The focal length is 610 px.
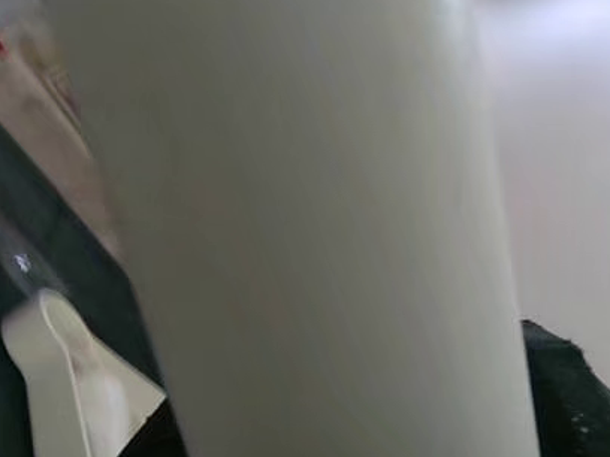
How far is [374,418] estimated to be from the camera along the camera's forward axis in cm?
5.2

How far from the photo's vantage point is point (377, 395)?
5.2cm

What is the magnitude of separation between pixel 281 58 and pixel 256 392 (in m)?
0.03

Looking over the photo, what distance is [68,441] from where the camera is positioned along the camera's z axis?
1.222 ft

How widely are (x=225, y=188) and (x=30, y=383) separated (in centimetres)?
40.3

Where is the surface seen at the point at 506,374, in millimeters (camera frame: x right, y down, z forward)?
(18, 13, 54)

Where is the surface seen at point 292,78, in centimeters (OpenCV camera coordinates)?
(-0.1, -1.3, 5.4)

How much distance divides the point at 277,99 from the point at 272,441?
0.100 feet

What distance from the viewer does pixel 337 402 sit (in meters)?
0.05

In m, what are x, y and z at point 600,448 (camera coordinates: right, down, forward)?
(0.031, 0.023, 0.060)

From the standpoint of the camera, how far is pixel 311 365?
0.05 meters

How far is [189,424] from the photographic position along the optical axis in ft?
0.19

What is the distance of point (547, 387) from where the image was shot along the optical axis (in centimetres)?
6.7

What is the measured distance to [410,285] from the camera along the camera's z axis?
0.05m

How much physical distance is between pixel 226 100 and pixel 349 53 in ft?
0.04

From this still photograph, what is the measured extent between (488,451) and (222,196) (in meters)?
0.03

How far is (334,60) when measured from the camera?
54 millimetres
